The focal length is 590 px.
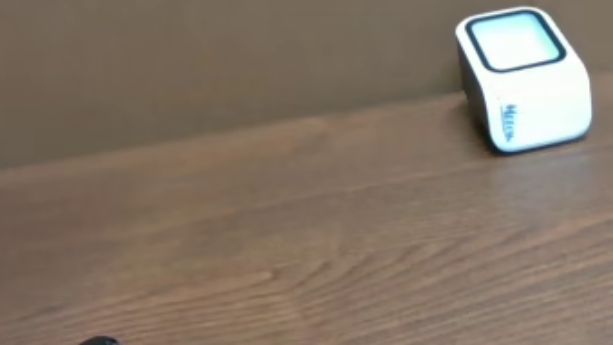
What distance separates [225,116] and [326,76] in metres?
0.121

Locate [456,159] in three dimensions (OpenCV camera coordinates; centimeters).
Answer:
(12.7, -1.1, 48.6)

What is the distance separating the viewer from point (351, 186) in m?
0.488

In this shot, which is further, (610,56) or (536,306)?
(610,56)

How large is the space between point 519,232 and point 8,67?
552 millimetres

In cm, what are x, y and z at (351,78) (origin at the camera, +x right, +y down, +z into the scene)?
(5.0, -10.0, 62.6)

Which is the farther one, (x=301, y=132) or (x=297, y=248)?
(x=301, y=132)

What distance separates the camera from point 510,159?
1.528ft

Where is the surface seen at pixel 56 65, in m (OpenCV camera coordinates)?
(-0.253, -0.111, 0.660)

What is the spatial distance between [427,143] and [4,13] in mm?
439

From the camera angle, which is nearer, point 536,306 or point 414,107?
point 536,306

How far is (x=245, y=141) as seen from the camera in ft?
2.007

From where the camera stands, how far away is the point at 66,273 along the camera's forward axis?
1.560 feet

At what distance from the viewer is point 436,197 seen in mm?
444

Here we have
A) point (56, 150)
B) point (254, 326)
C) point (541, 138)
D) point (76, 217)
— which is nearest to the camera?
point (254, 326)

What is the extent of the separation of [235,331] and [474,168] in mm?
226

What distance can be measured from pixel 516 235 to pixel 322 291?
0.134 meters

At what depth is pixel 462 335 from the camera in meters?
0.319

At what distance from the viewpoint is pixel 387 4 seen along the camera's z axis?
0.582 m

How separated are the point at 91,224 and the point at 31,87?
22.2cm

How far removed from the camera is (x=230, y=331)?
37.3 cm

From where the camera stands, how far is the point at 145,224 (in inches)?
20.21

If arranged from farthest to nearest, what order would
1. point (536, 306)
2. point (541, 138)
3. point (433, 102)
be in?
point (433, 102)
point (541, 138)
point (536, 306)
